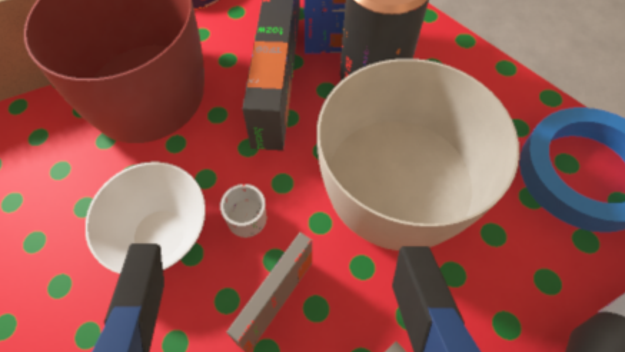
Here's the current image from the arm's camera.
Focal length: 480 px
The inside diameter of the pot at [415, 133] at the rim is 139 millimeters.
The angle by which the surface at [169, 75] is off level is 89°.
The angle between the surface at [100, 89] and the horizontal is 89°.
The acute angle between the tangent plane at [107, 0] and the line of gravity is 3°.
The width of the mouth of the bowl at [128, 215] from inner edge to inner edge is 90 millimeters.
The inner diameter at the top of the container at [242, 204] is 32 millimeters.
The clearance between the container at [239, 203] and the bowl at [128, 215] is 16 millimeters.
